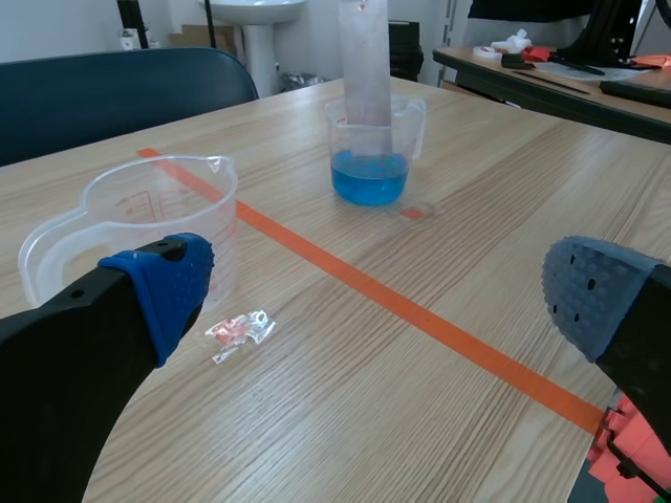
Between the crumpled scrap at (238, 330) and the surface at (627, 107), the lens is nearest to the crumpled scrap at (238, 330).
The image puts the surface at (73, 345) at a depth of 2.6 inches.
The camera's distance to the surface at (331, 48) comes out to 94.3 inches.
